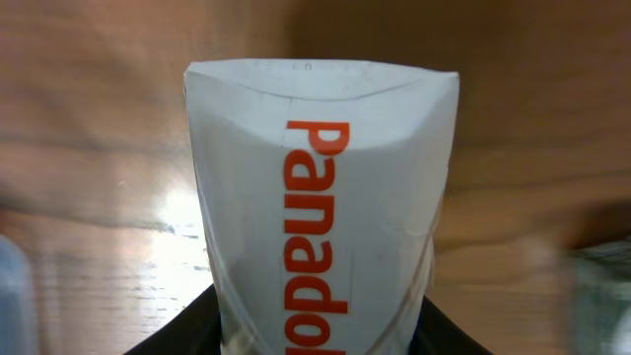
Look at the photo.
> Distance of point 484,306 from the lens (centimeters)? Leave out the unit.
14.6
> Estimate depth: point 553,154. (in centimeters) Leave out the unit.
12.5
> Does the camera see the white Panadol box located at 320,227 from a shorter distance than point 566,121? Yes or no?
Yes.
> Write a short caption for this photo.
A close-up of a white Panadol package above a brown surface.
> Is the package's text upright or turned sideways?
The text is turned sideways, running down the package.
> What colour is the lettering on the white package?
The lettering on the white package is red.
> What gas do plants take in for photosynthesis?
Carbon dioxide
